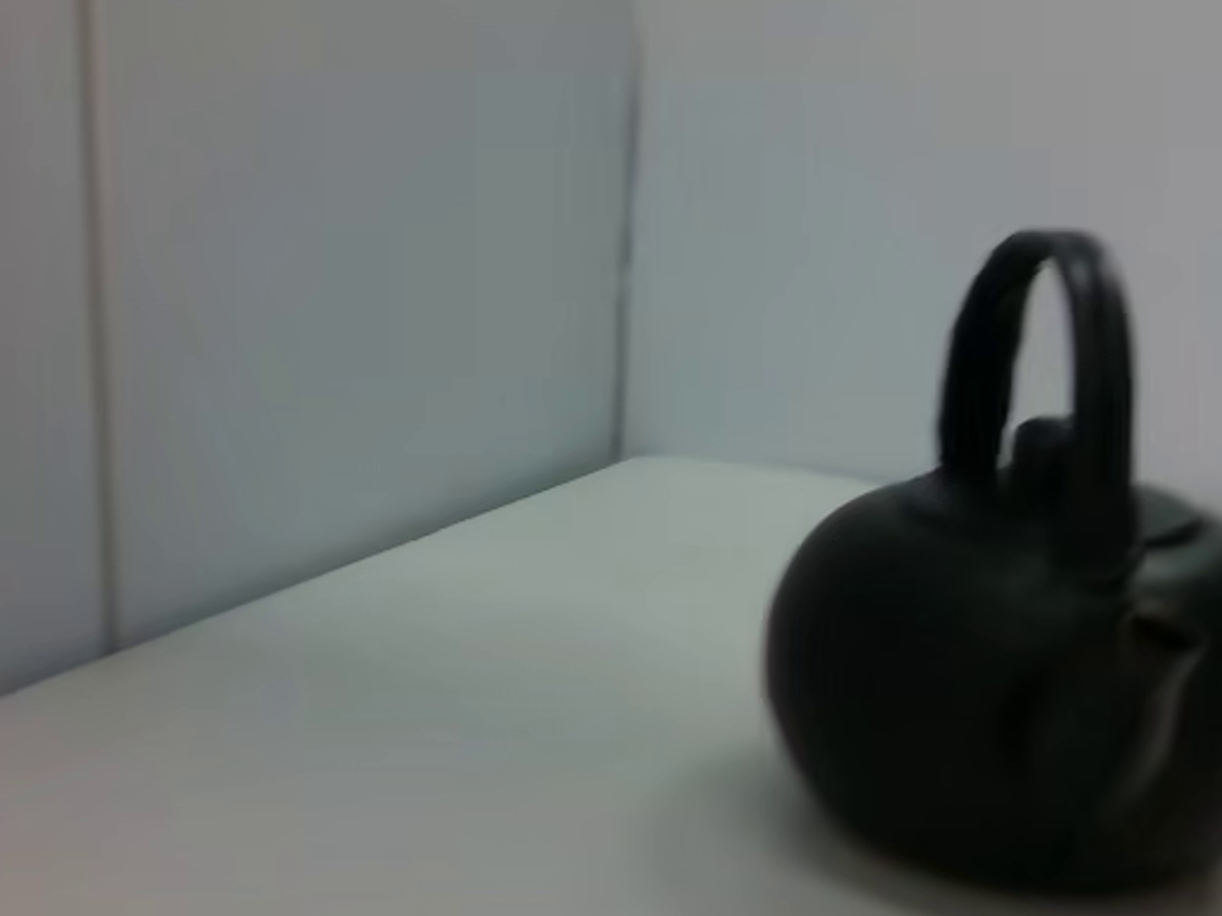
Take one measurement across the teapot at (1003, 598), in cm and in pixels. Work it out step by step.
True size ≈ 16.3 cm
Opposite edges: (1003, 242), (1003, 888)
Apparent size = 888 - 242 = 646 px
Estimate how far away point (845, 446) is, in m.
0.80
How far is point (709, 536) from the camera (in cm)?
68.5
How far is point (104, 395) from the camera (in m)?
0.51
